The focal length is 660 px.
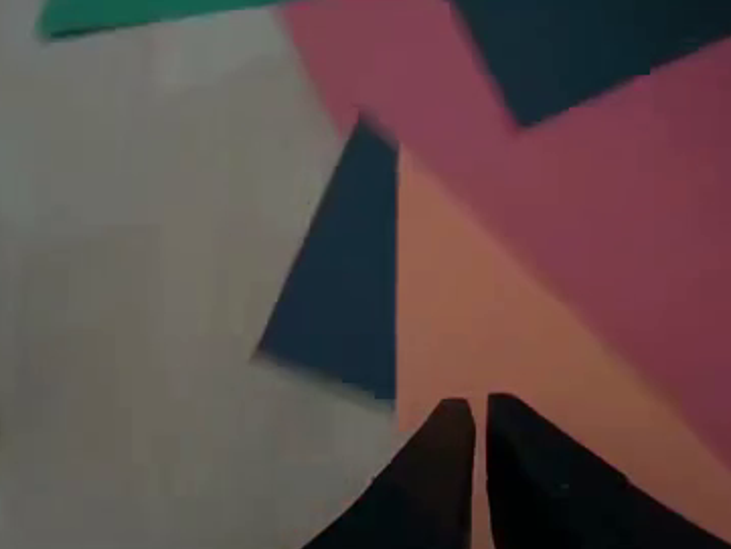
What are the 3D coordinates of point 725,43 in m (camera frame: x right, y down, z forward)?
(0.078, -0.050, 0.140)

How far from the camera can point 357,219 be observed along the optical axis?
0.155 meters

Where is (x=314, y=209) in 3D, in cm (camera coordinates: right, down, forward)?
(-1.2, -1.5, 16.0)

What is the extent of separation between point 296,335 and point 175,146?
6.7 centimetres

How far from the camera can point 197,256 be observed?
0.166 m

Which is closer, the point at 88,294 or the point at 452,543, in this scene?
the point at 452,543

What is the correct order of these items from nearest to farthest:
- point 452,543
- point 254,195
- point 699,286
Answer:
point 452,543 → point 699,286 → point 254,195

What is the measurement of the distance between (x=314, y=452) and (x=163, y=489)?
37 mm

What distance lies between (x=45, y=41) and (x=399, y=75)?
118 millimetres

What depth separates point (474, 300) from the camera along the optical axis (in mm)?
138

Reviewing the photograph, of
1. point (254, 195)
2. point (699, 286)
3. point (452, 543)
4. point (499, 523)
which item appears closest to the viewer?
point (452, 543)

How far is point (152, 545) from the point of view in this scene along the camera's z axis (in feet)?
0.466

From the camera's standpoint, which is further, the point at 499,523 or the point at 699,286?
the point at 699,286

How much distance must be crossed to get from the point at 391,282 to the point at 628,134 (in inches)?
2.38

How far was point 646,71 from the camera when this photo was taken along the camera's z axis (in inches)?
5.69

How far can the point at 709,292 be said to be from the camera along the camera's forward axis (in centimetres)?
12.2

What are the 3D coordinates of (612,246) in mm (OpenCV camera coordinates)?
(51, -6, 132)

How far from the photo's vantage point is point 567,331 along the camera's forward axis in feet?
0.423

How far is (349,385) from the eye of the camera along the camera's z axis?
0.140 metres

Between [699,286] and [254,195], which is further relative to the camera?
[254,195]

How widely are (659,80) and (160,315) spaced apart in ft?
0.417

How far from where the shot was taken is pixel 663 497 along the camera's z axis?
0.365 ft
